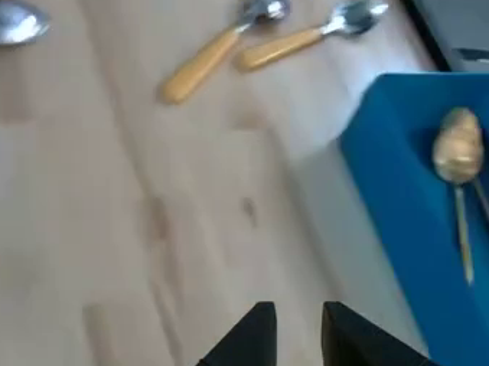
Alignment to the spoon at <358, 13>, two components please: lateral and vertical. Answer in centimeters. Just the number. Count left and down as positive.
(-8.1, -10.7)
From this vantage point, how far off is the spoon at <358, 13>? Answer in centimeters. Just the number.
45.8
